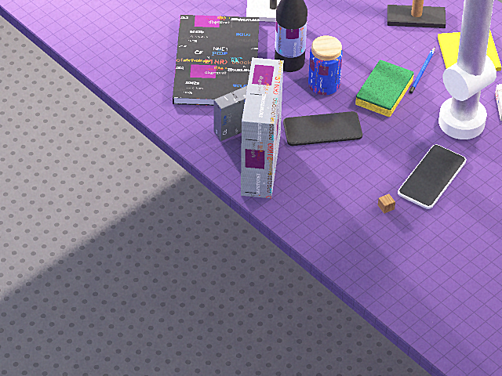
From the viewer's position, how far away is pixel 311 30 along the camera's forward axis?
3217mm

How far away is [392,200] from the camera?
289.6cm

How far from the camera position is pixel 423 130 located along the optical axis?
3041 mm

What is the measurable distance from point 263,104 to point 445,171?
39.2cm

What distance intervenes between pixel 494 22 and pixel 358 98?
1.232 ft

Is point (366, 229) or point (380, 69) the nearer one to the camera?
point (366, 229)

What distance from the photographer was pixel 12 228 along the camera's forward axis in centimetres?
380.3

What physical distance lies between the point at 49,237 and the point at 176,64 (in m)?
0.825

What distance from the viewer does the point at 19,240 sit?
3780 mm

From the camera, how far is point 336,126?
3034 millimetres

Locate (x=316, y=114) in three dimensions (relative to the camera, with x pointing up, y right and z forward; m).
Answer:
(0.140, 0.125, 3.053)

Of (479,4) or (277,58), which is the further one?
(277,58)

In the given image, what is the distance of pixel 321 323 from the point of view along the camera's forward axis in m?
3.633

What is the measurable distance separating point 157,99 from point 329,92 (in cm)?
33.3

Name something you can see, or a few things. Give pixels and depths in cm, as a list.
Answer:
- box (261,128): 278.4 cm
- book (213,57): 313.7 cm

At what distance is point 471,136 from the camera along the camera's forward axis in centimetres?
302.0

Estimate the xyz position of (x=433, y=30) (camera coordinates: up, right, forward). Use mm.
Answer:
(319, 368, 3223)

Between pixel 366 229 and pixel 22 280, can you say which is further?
pixel 22 280
